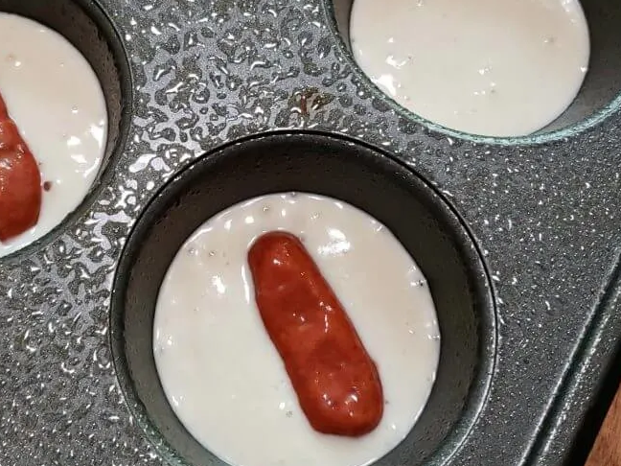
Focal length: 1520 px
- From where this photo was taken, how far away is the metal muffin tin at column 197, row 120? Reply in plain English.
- The metal muffin tin at column 197, row 120 sits 30.3cm from the camera.
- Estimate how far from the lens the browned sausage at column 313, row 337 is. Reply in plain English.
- Relative to the camera, the browned sausage at column 313, row 337 sits at a depth of 28.8cm.
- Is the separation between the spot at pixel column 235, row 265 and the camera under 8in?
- nope
